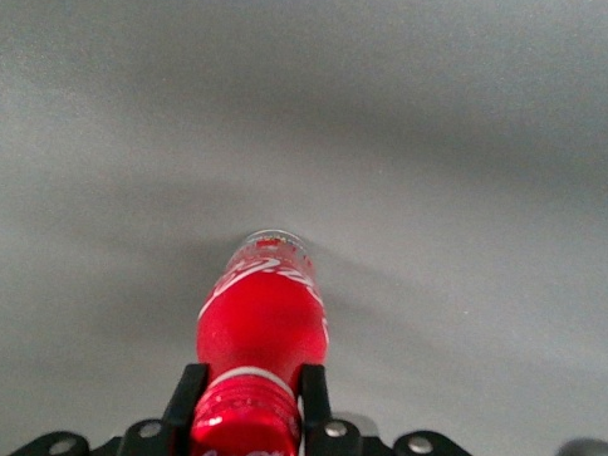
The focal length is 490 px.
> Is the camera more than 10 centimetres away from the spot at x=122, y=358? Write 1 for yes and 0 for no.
1
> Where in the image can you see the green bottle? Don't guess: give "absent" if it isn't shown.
absent
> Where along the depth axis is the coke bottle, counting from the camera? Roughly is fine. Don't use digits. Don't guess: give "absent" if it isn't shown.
fifteen centimetres
